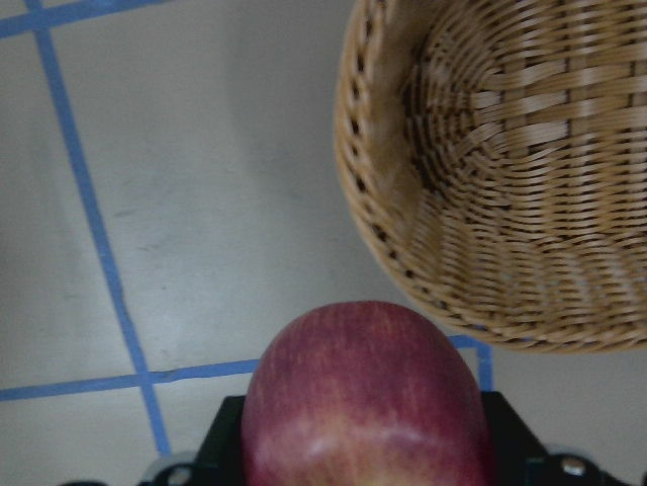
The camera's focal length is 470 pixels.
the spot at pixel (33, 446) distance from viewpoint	357 mm.
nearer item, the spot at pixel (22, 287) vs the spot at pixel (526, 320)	The spot at pixel (526, 320).
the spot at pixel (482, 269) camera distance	258 mm.
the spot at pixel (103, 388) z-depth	337 mm.
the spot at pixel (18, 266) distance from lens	312 mm.
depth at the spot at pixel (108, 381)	335 mm.
